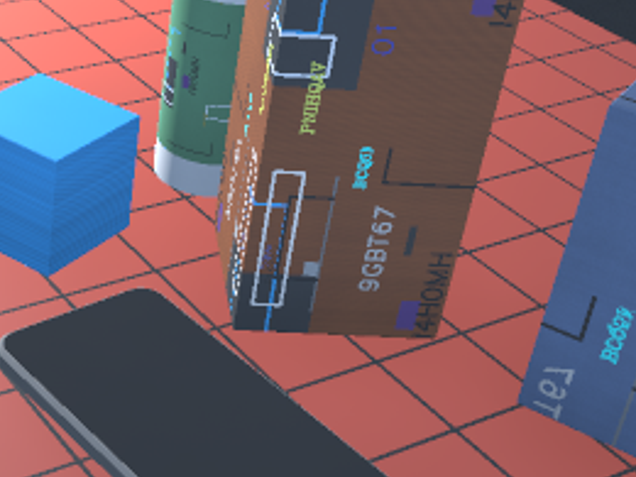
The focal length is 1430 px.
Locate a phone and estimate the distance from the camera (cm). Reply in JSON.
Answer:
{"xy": [216, 451], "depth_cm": 44.2}

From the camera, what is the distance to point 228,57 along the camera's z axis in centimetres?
55.5

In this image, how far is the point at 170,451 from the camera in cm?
43.8

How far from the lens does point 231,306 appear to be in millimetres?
518

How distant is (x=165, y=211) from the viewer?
0.573 metres

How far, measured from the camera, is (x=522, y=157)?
658 mm

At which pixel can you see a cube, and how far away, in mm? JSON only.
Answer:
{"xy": [42, 172], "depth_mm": 500}

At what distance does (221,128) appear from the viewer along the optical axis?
1.874 ft
